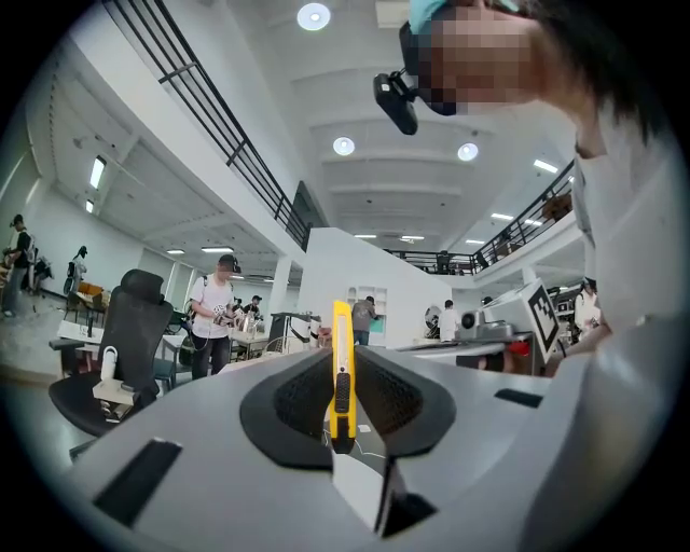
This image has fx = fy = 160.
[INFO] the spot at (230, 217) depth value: 2.306m
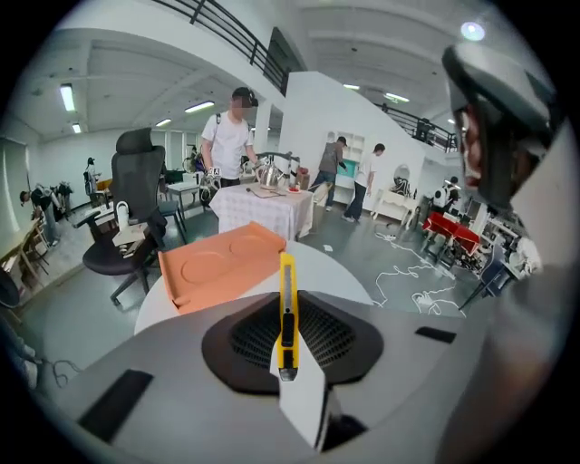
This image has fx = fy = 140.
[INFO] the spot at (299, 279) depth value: 0.312m
